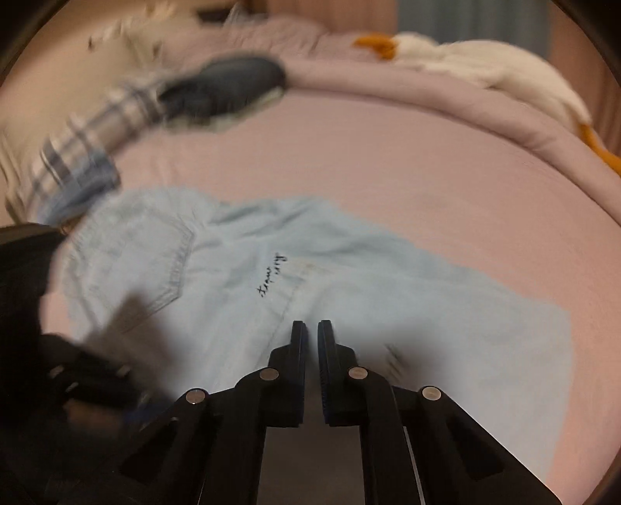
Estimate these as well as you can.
Operator: How far back from the lens is the pink bed sheet @ <388, 163>?
Robot: I'd estimate 24.8 centimetres.
Operator: What's the depth of the spot at <255, 395> in this frame?
Robot: 6.6 centimetres from the camera.
Operator: Which has the larger distance to the camera, the spot at <419, 192> or the spot at <140, 346>?
Robot: My answer is the spot at <419, 192>.
Operator: From the camera, how far is the spot at <228, 185>?
Robot: It's roughly 25.9 centimetres from the lens.
Operator: Please report the distance between the lens and the spot at <247, 199>.
Robot: The spot at <247, 199> sits about 23.8 centimetres away.
Operator: I want to know how far the pink bed sheet @ <388, 163> is from the spot at <323, 332>.
Robot: ~22.1 centimetres
